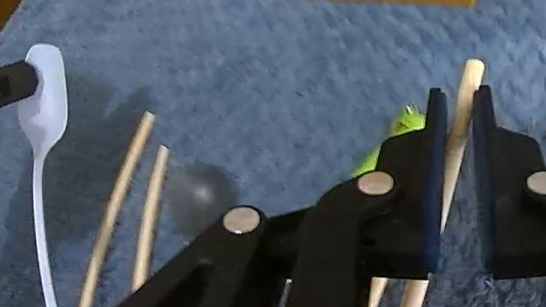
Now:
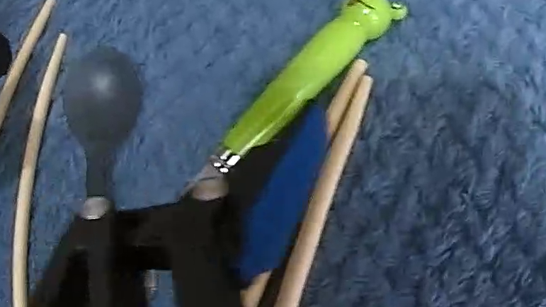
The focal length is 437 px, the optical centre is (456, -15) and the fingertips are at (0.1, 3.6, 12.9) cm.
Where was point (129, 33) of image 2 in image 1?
[221, 147]
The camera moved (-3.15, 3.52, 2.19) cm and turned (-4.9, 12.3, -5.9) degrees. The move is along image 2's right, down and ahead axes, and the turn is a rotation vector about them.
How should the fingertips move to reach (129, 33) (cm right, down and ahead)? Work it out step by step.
Match in image 1: (221, 147)
Lens distortion: too large to triangulate
Estimated depth ≈ 15.0 cm
Right of the camera ≈ -14.2 cm
Down from the camera ≈ 2.1 cm
Offset = (right, down, depth) - fingertips = (-14.2, 2.1, 15.0) - (0.1, 3.6, 12.9) = (-14.3, -1.5, 2.1) cm
If I closed now, would that point be between the fingertips? no
